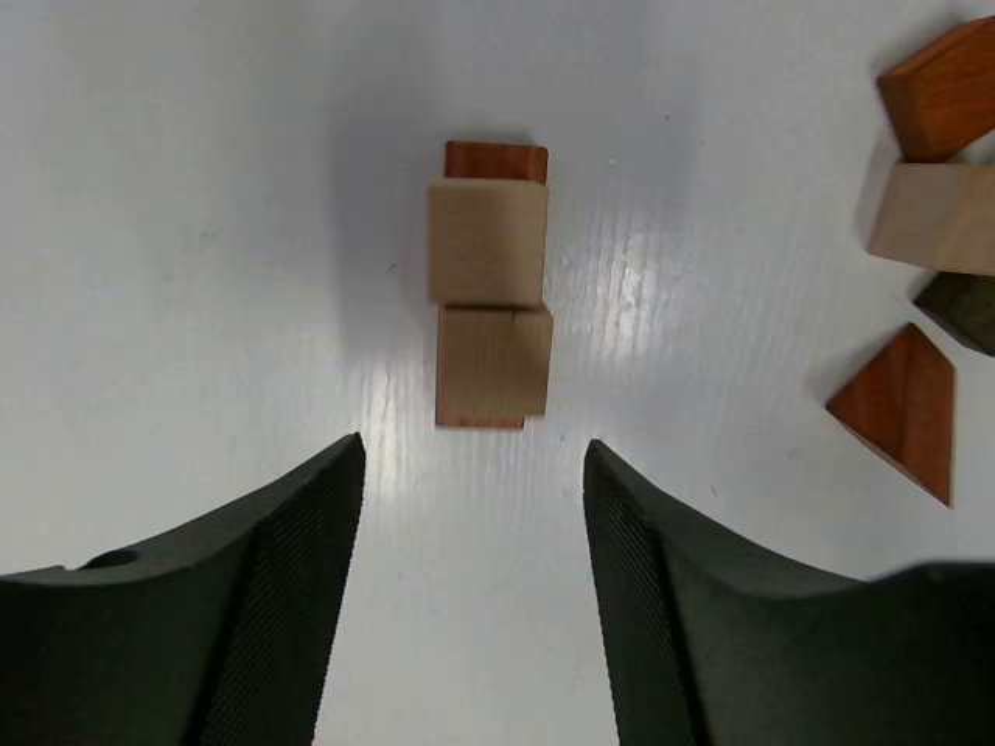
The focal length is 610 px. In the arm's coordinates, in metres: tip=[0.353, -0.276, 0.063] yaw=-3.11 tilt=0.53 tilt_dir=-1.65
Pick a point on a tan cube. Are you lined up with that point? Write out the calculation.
Tan cube: pixel (485, 221)
Going straight down, the gripper lands at: (470, 419)
Error right in the picture ≈ 0.005 m
Error up in the picture ≈ 0.053 m
Picture right, in the arm's axes = (cos(yaw), sin(yaw)) = (cos(-3.11), sin(-3.11)) = (-1.000, -0.032)
Picture up, in the arm's axes = (-sin(yaw), cos(yaw)) = (0.032, -1.000)
Move = error right × picture right + error up × picture up = 0.005 × (-1.000, -0.032) + 0.053 × (0.032, -1.000) = (-0.003, -0.053) m
Goal = tip + move = (0.353, -0.276) + (-0.003, -0.053) = (0.350, -0.329) m
Distance to move = √((-0.003)² + (-0.053)²) = 0.053 m
Lined up (within 0.02 m)? 0.053 ≥ 0.02, so no
